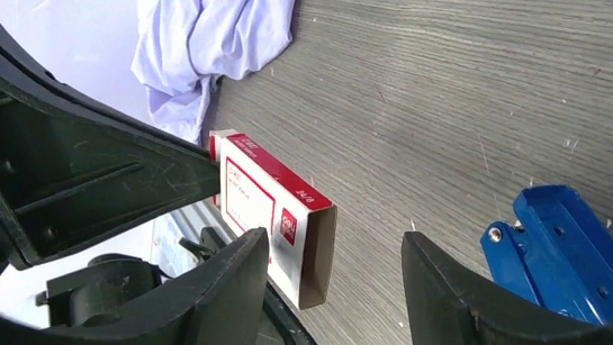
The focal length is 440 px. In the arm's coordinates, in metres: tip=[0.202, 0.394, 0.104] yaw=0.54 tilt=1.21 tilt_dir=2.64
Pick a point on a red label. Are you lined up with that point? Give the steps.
Red label: at (305, 193)
Where the gripper would land if lowered straight down: (333, 241)
Gap right in the picture ≈ 0.001 m
Gap up in the picture ≈ 0.016 m
Picture right, in the arm's axes = (cos(yaw), sin(yaw)) = (cos(0.54), sin(0.54)) = (0.858, 0.514)
Picture up, in the arm's axes = (-sin(yaw), cos(yaw)) = (-0.514, 0.858)
Move = gap right · picture right + gap up · picture up = 0.001 · (0.858, 0.514) + 0.016 · (-0.514, 0.858) = (-0.007, 0.014) m
New position = tip + move = (0.202, 0.394) + (-0.007, 0.014) = (0.195, 0.408) m
Distance to move = √((-0.007)² + 0.014²) = 0.016 m
Lined up (within 0.02 m)? 0.016 < 0.02, so yes
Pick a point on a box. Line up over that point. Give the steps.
Box: at (264, 194)
Where the gripper would land if lowered straight down: (333, 241)
Gap right in the picture ≈ -0.019 m
Gap up in the picture ≈ 0.016 m
Picture right, in the arm's axes = (cos(yaw), sin(yaw)) = (cos(0.54), sin(0.54)) = (0.858, 0.514)
Picture up, in the arm's axes = (-sin(yaw), cos(yaw)) = (-0.514, 0.858)
Move = gap right · picture right + gap up · picture up = -0.019 · (0.858, 0.514) + 0.016 · (-0.514, 0.858) = (-0.025, 0.004) m
New position = tip + move = (0.202, 0.394) + (-0.025, 0.004) = (0.177, 0.398) m
Distance to move = √((-0.025)² + 0.004²) = 0.025 m
Lined up before moving (within 0.02 m)? 0.025 ≥ 0.02, so no
